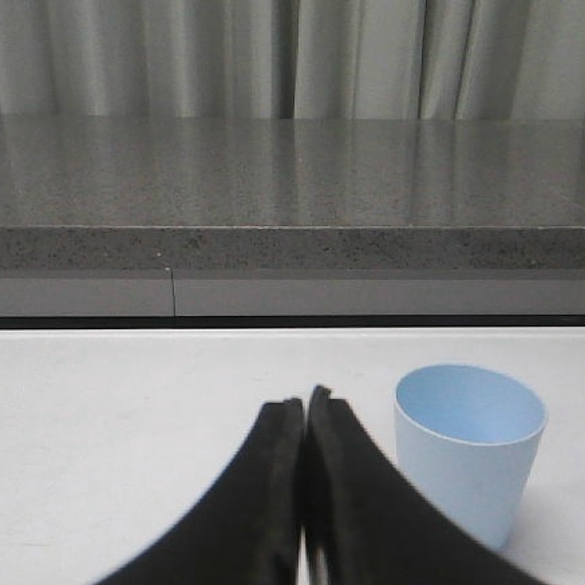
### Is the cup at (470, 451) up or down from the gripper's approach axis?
down

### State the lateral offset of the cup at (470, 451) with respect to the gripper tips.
8 cm to the right

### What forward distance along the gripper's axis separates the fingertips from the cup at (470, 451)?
17 cm

